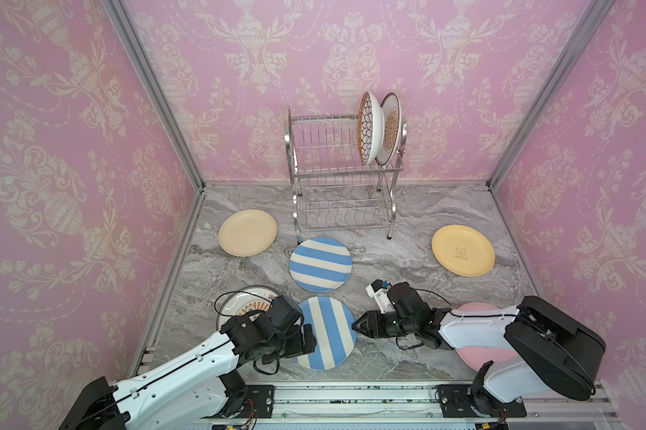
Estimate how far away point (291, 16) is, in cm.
80.9
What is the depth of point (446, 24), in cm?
81.9
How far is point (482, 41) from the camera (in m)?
0.849
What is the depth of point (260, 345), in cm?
58.0
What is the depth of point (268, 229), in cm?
107.9
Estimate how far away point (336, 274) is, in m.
0.970
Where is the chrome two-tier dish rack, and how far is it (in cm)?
(332, 188), 121.9 cm
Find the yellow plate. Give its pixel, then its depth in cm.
(461, 250), 103.2 cm
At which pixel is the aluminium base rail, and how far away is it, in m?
(361, 417), 0.738 m
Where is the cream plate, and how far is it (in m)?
(242, 234), 1.071 m
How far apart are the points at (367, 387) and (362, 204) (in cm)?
62.2
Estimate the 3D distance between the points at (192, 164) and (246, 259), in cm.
46.1
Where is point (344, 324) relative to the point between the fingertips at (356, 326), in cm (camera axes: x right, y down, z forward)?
-3.3, -0.2, 1.3
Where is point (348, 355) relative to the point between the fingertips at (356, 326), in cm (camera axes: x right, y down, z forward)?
-2.6, 6.2, -4.2
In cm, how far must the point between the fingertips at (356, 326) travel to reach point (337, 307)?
8.3
